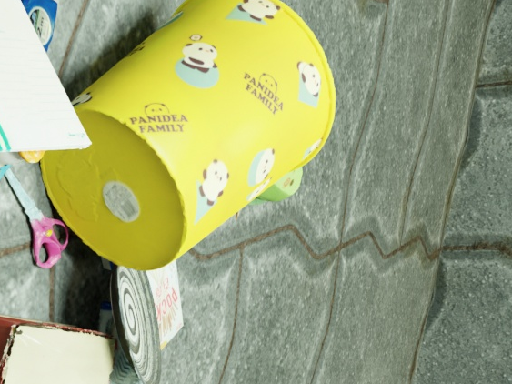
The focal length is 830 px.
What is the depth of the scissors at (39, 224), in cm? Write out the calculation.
Opposite edges: (7, 167), (43, 268)
Physical span across the view ≈ 11.1 cm
Span in the image = √((43 − 7)² + (268 − 167)²) = 107 px
Distance from the camera = focal length × physical span / span in the image = 830 × 11.1 / 107 = 86.1 cm
